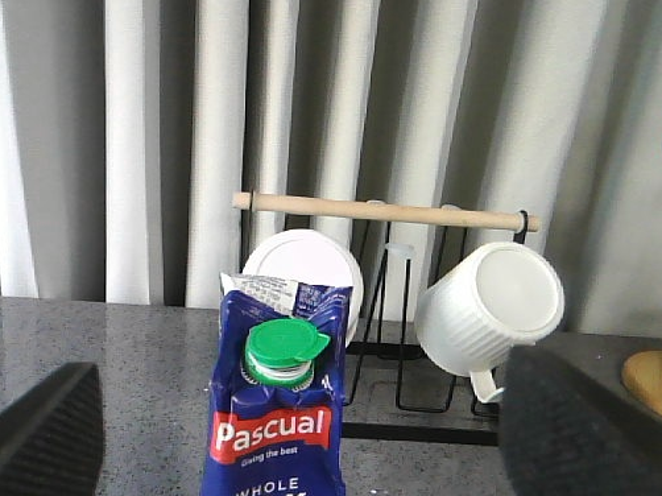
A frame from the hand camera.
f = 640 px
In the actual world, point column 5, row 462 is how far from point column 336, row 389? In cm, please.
19.5 cm

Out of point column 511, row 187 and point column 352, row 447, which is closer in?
point column 352, row 447

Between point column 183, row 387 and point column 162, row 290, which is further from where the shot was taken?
point column 162, row 290

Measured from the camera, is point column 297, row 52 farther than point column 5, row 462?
yes

